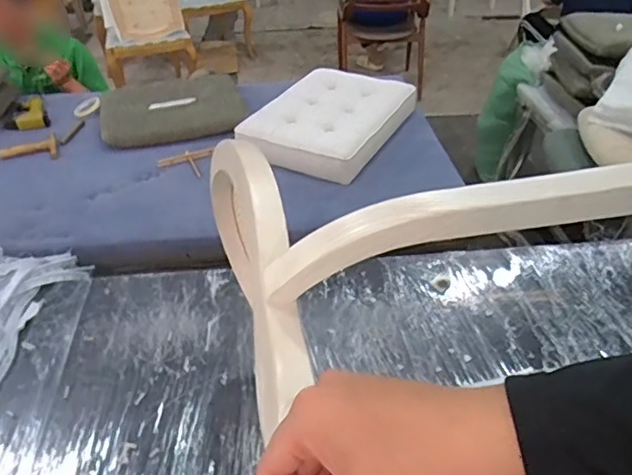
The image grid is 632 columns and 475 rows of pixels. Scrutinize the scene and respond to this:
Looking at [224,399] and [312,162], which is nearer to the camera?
[224,399]

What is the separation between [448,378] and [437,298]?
8.05 inches

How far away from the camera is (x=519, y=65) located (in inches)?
101.42

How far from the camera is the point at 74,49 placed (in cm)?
233.5

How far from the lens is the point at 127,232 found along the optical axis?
1.412 metres

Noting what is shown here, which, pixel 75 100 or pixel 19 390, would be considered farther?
pixel 75 100

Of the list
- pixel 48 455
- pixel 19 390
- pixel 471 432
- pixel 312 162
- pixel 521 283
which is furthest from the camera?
pixel 312 162

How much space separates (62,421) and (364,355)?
0.545 m

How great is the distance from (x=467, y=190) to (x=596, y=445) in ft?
0.784

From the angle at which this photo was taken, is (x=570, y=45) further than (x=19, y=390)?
Yes

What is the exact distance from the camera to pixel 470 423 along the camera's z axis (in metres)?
0.261

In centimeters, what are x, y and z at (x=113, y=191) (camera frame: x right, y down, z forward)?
(-56.4, -12.7, 153.2)

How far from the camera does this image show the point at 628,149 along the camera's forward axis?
1665 mm

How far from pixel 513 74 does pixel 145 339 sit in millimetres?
2202

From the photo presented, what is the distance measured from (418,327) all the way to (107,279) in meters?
0.688

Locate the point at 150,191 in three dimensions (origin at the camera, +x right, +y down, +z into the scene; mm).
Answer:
(-460, -129, 1524)

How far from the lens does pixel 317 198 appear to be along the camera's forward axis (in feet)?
4.956

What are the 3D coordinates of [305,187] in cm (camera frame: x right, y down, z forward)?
(-3.0, -13.9, 153.1)

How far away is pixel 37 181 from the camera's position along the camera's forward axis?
1619mm

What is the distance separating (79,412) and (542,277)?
97.1cm

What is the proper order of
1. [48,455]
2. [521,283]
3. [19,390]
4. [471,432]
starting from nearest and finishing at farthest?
[471,432] < [48,455] < [19,390] < [521,283]

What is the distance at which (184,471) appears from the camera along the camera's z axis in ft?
2.835

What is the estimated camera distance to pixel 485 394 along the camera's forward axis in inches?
10.81
